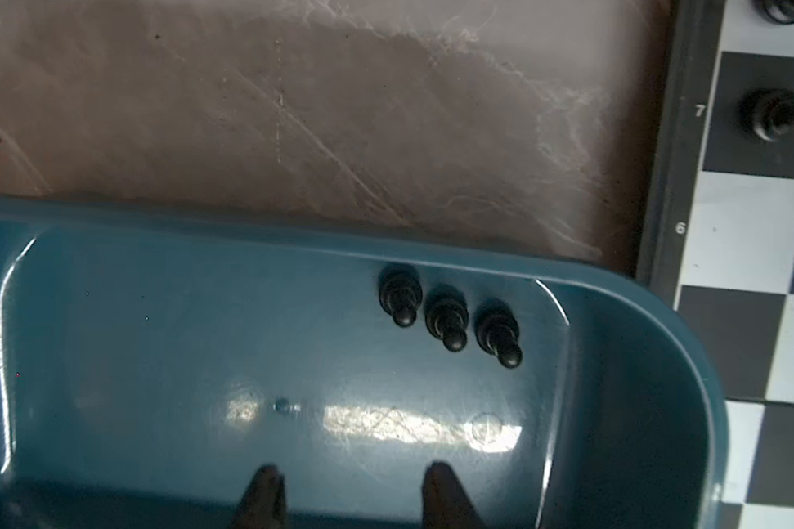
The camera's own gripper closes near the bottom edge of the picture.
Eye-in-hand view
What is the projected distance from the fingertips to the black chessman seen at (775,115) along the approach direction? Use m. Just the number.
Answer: 0.092
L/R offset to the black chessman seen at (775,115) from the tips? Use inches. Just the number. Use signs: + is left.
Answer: -5.0
